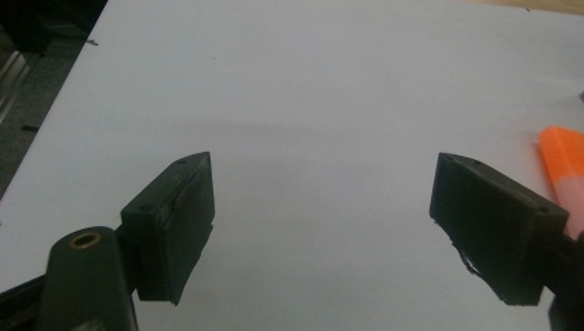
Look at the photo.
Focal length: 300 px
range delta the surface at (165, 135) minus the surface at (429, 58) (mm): -84
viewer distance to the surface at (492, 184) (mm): 77
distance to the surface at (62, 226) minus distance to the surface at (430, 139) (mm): -64
